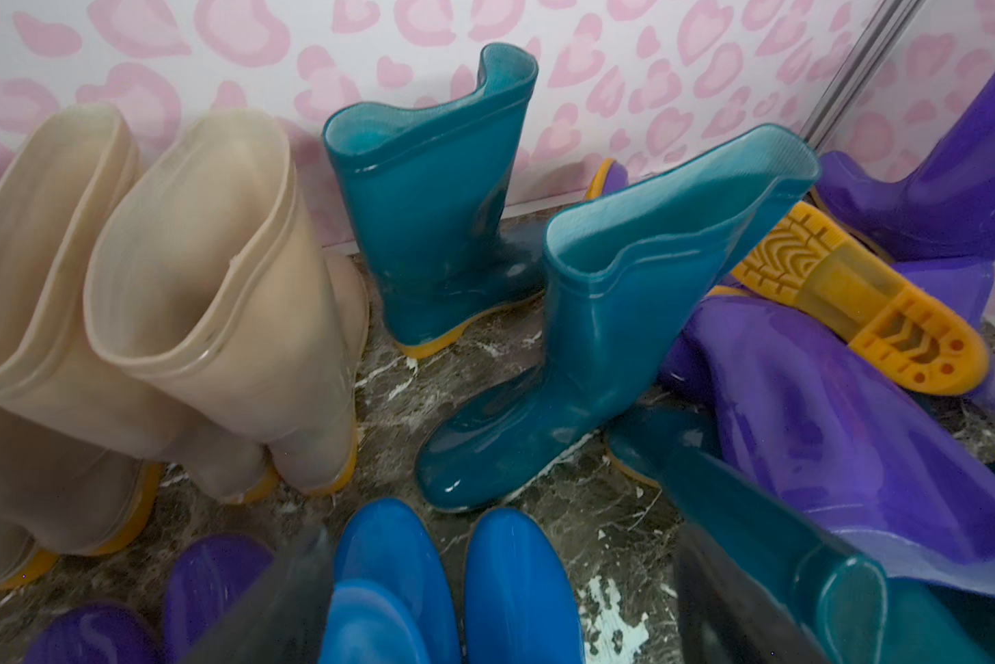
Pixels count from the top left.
If the camera swivels sideways, in which direction, right or left, is the beige boot @ (6, 350) lost before it is ever centred?
1) left
2) right
=> 2
Measured horizontally, which side edge of the photo is a longer distance from the beige boot @ (6, 350): right or left?
1) left
2) right
=> 2
With two side-by-side cameras at this spot, which would have the smaller pixel offset between views: the bright blue boot @ (521, 609) or the dark teal boot @ (639, 250)?
1) the bright blue boot
2) the dark teal boot
=> 1
Moving straight at a fixed speed, which of the bright blue boot @ (521, 609) or the dark teal boot @ (639, 250) would take the camera fewer seconds to touch?
1) the dark teal boot
2) the bright blue boot
=> 1
Scanning the photo from top to bottom, do you reach the dark teal boot @ (639, 250) before the beige boot @ (6, 350)?
1) no
2) yes
=> 2
Zoomed in at the top of this image and scrolling down, which of the beige boot @ (6, 350) or the dark teal boot @ (639, 250) comes into view first?
1) the beige boot
2) the dark teal boot
=> 2
